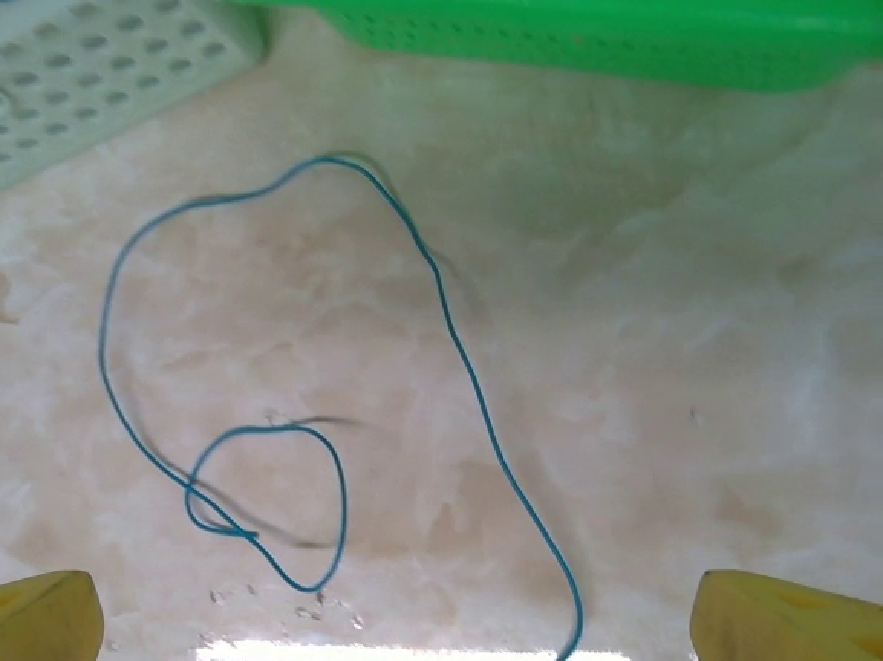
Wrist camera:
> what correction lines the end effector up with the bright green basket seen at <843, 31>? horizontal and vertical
Move the gripper 3.4 inches right and 3.2 inches up.
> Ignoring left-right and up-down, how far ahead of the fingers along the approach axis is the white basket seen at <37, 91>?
It's 6.7 inches.
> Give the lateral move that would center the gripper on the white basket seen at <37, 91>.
5.1 inches left, more or less.
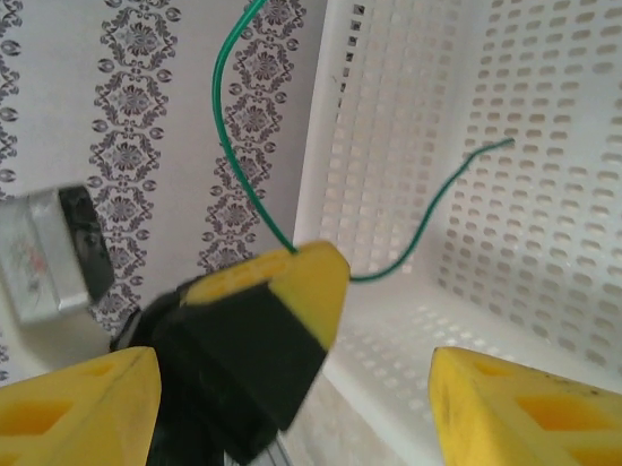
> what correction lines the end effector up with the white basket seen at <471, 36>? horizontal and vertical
Move the gripper 5.1 inches right and 1.6 inches up.
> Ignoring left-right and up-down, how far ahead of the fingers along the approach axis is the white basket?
It's 10.6 inches.
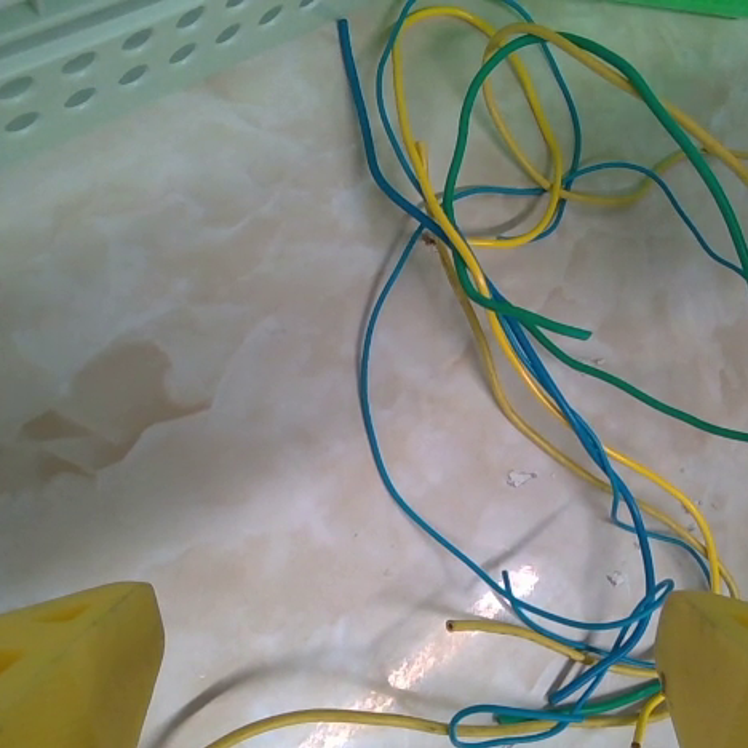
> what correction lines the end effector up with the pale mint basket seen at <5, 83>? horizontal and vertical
Move the gripper 3.3 inches left and 2.8 inches up.
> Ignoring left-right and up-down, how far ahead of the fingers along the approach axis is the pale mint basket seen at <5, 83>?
It's 2.9 inches.
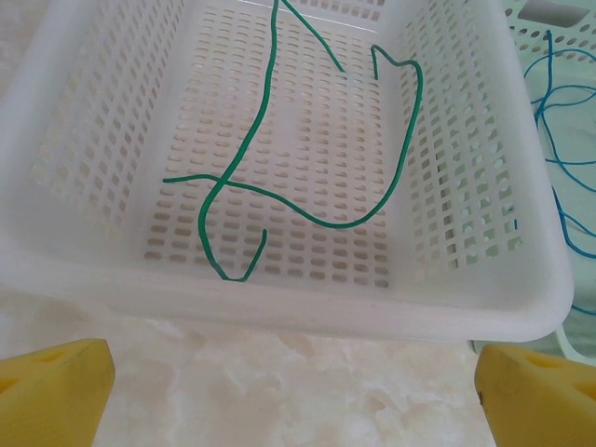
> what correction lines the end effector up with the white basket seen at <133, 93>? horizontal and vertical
Move the gripper 4.2 inches left and 1.8 inches up.
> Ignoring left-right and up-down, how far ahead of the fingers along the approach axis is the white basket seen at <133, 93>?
It's 7.4 inches.
